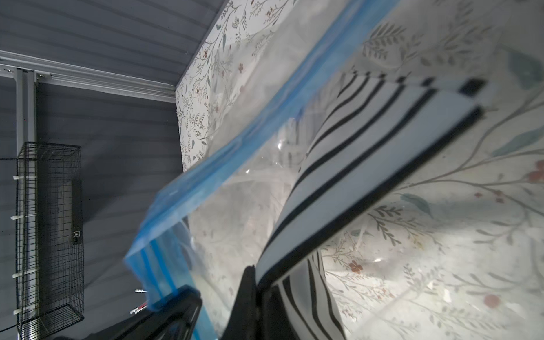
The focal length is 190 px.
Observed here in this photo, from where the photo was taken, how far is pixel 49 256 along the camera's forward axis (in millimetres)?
459

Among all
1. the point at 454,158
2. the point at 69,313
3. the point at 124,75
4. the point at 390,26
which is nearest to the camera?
the point at 454,158

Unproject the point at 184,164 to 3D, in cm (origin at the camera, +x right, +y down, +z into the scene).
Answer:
(-29.9, -1.6, 64.3)

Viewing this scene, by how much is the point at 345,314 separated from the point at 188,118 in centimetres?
58.0

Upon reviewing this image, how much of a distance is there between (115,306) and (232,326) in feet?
2.312

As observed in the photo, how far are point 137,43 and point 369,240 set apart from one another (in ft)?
2.172

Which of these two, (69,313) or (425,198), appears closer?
(425,198)

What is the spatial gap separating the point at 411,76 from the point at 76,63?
0.780 meters

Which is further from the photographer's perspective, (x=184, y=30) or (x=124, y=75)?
(x=124, y=75)

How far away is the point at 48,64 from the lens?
483mm

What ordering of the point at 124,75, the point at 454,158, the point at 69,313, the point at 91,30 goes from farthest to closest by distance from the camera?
the point at 124,75, the point at 69,313, the point at 91,30, the point at 454,158

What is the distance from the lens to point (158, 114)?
0.666 metres

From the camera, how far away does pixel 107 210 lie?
54.3 centimetres

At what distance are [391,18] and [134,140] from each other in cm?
70.3

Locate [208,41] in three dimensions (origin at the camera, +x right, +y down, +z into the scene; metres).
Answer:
(-0.158, -0.295, 0.469)

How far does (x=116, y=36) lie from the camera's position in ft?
1.513

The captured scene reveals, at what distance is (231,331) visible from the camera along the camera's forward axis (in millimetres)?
61

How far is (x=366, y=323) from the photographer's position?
0.225 metres

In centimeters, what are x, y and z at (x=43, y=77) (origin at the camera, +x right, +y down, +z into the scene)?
(-62.0, -23.4, 48.8)

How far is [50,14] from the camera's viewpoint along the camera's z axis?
1.253ft

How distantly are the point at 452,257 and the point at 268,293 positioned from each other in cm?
18.0

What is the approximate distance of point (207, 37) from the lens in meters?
0.471

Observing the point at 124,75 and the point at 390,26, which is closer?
the point at 390,26
